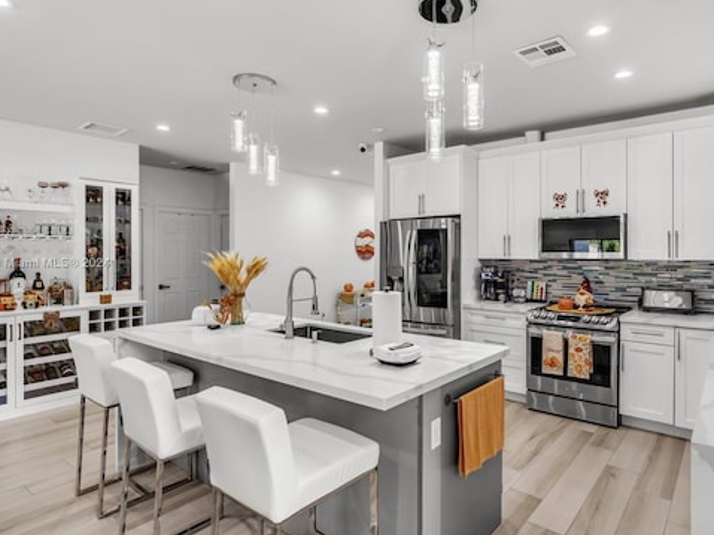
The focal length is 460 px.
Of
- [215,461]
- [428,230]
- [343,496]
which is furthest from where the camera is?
[428,230]

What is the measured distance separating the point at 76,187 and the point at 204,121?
60.7 inches

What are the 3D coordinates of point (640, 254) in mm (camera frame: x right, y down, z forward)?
(2388, -113, 3657)

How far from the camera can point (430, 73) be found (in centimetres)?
194

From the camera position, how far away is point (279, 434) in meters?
1.46

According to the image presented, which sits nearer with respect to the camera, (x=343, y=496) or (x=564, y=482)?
(x=343, y=496)

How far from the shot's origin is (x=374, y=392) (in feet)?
5.20

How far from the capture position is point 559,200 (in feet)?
13.3

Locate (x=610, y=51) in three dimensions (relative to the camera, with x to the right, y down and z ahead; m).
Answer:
(1.55, -1.32, 2.66)

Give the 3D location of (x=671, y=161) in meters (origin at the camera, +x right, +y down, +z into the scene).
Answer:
(2.53, -0.85, 3.46)

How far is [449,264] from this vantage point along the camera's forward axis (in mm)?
4447

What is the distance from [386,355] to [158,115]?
3.46 meters

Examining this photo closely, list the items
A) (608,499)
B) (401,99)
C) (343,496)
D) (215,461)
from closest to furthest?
(215,461), (343,496), (608,499), (401,99)

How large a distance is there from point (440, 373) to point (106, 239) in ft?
14.6

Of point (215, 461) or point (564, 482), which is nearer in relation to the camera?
point (215, 461)

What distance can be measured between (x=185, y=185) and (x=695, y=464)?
23.5 ft

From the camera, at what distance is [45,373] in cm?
450

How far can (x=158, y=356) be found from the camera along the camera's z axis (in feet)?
10.1

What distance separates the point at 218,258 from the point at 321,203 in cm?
466

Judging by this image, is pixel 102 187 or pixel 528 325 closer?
pixel 528 325

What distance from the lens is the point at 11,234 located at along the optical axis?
175 inches

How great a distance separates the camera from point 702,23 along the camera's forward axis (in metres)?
2.28

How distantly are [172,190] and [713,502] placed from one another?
7.14 metres
